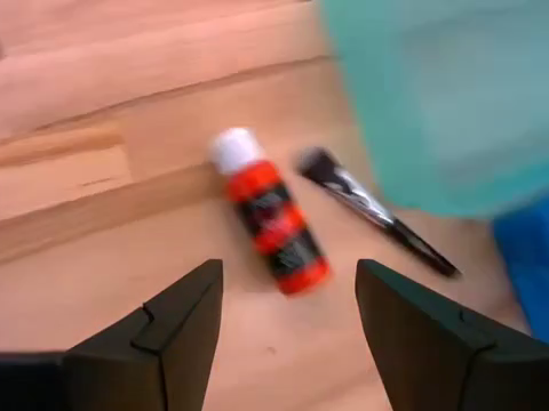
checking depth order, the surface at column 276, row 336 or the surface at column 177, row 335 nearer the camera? surface at column 177, row 335
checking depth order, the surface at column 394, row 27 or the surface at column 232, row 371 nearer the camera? surface at column 232, row 371
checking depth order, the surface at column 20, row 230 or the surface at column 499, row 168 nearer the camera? surface at column 20, row 230
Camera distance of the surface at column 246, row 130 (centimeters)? 23.6
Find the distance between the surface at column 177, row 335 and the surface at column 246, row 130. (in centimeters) 18.7
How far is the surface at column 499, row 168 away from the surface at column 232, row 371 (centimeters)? 24.0
